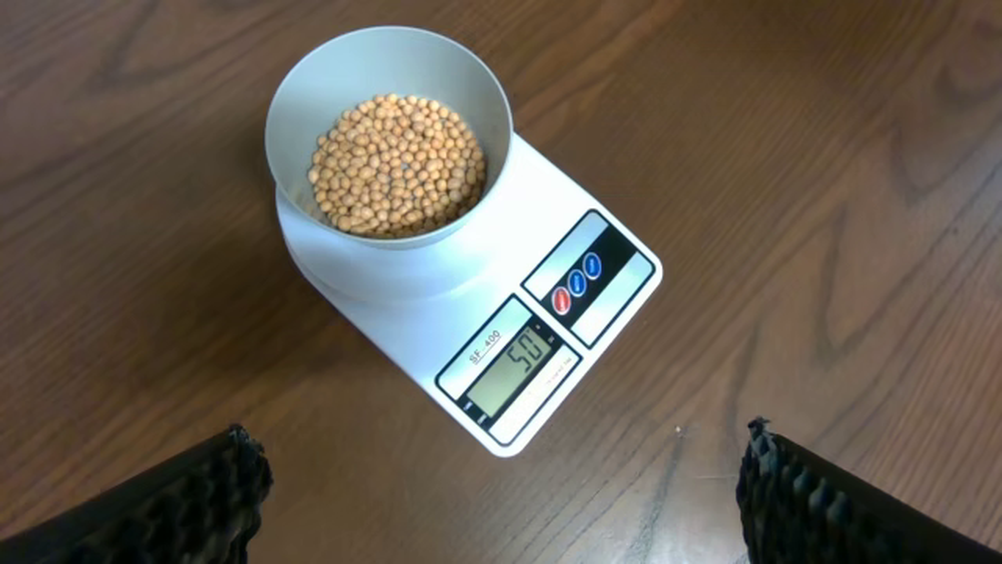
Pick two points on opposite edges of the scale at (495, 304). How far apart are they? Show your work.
Actual span: about 15.1 cm
Opposite edges: (376, 344), (546, 160)
Span in the image = sqrt((546 - 376)^2 + (344 - 160)^2) = 251 px
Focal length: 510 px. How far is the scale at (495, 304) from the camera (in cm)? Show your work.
Distance = focal length * actual span / span in the image = 510 * 15.1 / 251 = 30.7 cm
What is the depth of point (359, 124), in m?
0.288
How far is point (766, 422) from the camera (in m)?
0.306
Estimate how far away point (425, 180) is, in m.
0.279
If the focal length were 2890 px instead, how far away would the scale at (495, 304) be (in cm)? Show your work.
Distance = focal length * actual span / span in the image = 2890 * 15.1 / 251 = 173.9 cm
